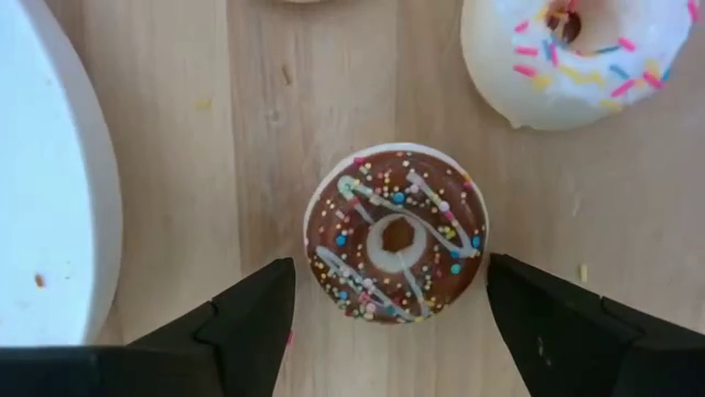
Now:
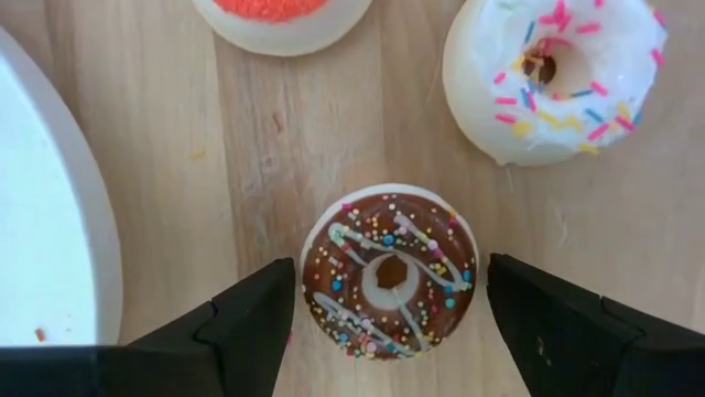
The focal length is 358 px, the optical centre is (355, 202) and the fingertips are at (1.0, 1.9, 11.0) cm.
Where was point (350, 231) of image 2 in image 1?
[360, 185]
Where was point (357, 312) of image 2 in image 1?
[359, 271]
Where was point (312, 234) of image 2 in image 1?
[320, 186]
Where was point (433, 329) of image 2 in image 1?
[436, 294]
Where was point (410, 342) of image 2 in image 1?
[411, 306]
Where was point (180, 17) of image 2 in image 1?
out of view
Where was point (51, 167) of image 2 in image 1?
[56, 108]
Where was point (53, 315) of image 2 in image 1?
[53, 264]
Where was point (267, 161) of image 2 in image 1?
[273, 115]
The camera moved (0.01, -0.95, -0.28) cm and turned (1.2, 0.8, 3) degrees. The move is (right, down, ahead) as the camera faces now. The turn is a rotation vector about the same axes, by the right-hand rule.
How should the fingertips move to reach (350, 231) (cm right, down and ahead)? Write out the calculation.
Match in image 1: (360, 185)
Lens distortion: small
With the camera's turn undone = (360, 185) rotated by (-1.2, -0.8, -3) degrees = (354, 192)
Shift in y = 192 − 231 = -39 px
Pixels from centre = 192 − 202 = -10 px
Depth = (focal length × move down − pixels from centre × move ahead) / shift = (358 × (-0.95) − (-10) × (-0.28)) / (-39) = (-340.1 − 2.8) / (-39) = -342.9 / (-39) = 8.8 cm
Right of the camera = (x − centre x) × depth / focal length = (350 − 355) × 8.8 / 358 = -0.1 cm
Down from the camera = (y − centre y) × depth / focal length = (231 − 202) × 8.8 / 358 = 0.7 cm
Offset = (right, down, depth) − fingertips = (-0.1, 0.7, 8.8) − (1.0, 1.9, 11.0) = (-1.1, -1.2, -2.2) cm
Would closing now pinch that exact spot? no
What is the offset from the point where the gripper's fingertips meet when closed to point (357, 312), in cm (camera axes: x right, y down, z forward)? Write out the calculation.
Match in image 1: (359, 271)
Lens distortion: small
With the camera's turn undone = (359, 271) rotated by (-1.2, -0.8, -3) degrees = (358, 279)
Shift in y = 279 − 312 = -33 px
Pixels from centre = 279 − 202 = 77 px
Depth = (focal length × move down − pixels from centre × move ahead) / shift = (358 × (-0.95) − 77 × (-0.28)) / (-33) = (-340.1 − (-21.56)) / (-33) = -318.54 / (-33) = 9.7 cm
Right of the camera = (x − centre x) × depth / focal length = (357 − 355) × 9.7 / 358 = 0.1 cm
Down from the camera = (y − centre y) × depth / focal length = (312 − 202) × 9.7 / 358 = 3.0 cm
Offset = (right, down, depth) − fingertips = (0.1, 3.0, 9.7) − (1.0, 1.9, 11.0) = (-0.9, 1.1, -1.3) cm
Would closing now pinch that exact spot? yes
